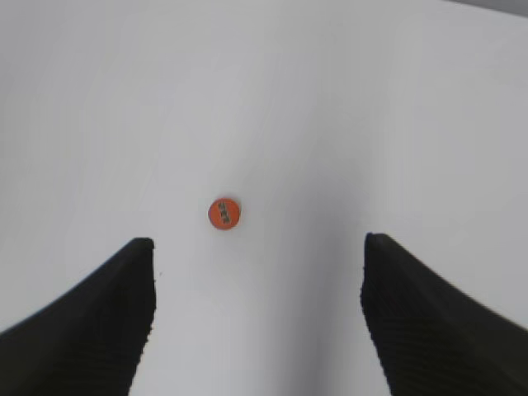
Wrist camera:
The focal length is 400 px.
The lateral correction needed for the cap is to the left.
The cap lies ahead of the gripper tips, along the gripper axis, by 23 cm.
